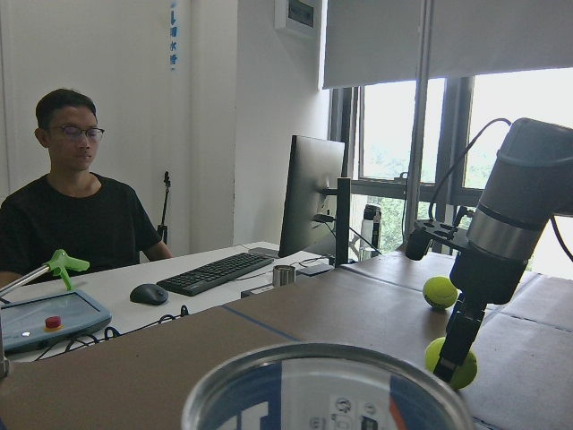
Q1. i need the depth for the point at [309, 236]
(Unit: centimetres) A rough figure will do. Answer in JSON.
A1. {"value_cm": 123}

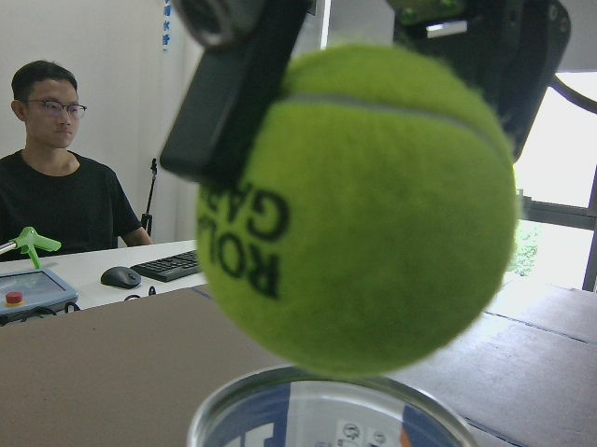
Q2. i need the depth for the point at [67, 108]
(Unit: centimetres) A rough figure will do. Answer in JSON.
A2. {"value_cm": 138}

